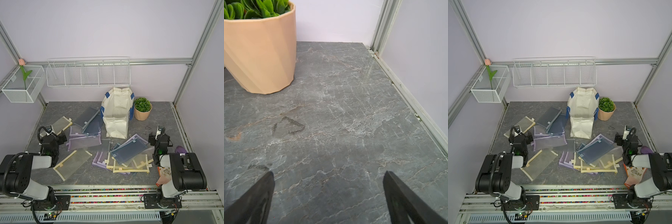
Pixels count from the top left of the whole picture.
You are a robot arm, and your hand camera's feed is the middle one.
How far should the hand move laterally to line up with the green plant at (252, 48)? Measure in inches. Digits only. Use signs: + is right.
-4.0
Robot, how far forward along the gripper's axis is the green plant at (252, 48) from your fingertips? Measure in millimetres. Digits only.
118
